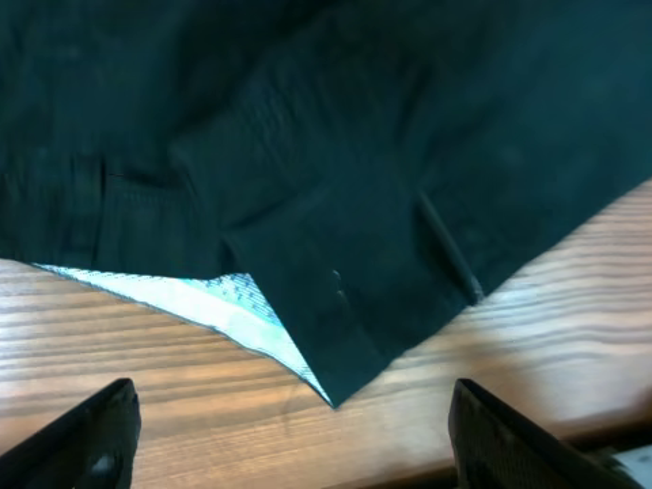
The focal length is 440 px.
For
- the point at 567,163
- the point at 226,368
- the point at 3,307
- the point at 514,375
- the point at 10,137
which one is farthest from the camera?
the point at 514,375

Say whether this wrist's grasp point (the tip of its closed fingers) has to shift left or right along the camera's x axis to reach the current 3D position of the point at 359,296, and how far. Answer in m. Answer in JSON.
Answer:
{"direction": "right", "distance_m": 0.027}

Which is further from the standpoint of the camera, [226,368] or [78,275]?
[226,368]

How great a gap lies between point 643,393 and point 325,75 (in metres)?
0.41

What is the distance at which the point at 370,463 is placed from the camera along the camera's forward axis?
0.32 metres

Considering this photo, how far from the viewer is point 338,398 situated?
28.9 centimetres

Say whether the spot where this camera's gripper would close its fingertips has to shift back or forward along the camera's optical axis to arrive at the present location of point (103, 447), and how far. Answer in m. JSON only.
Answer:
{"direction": "back", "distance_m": 0.018}

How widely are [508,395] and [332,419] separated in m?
0.15

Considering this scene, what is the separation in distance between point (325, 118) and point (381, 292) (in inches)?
4.37

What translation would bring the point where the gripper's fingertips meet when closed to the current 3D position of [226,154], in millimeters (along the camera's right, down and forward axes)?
(-42, -78, 118)

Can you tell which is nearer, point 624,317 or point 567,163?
point 567,163

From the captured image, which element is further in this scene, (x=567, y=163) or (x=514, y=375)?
(x=514, y=375)

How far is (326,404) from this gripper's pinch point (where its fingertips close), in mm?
208

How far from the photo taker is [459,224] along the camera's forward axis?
274 mm

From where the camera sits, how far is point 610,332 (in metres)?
0.36

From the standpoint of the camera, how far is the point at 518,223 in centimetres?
29.2

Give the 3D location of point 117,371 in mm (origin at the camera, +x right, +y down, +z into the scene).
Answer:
(-113, 69, 232)

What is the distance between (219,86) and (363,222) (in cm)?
10.6

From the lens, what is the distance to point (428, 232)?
0.27 meters

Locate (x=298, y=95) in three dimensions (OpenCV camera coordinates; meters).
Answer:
(-0.014, -0.073, 0.216)

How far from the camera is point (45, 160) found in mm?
187

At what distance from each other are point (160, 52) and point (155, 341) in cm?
14.6

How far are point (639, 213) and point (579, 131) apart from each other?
3.64 inches

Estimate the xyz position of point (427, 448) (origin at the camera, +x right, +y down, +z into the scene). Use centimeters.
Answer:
(7.7, 15.6, 33.9)

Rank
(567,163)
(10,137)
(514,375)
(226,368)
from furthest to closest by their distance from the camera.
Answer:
(514,375) → (567,163) → (226,368) → (10,137)

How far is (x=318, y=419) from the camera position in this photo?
29.2 centimetres

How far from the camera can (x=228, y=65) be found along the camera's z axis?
0.656 ft
